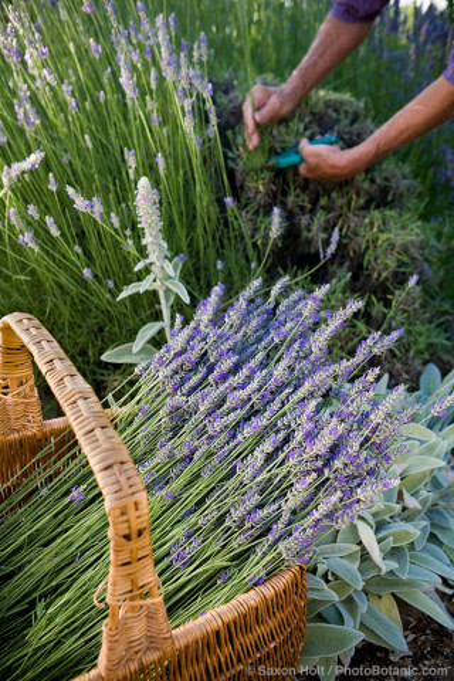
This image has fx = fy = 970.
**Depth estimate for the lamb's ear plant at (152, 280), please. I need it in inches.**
60.8 inches

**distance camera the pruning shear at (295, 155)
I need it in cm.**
181.4 centimetres

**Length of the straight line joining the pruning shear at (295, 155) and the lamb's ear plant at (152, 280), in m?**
0.443 metres

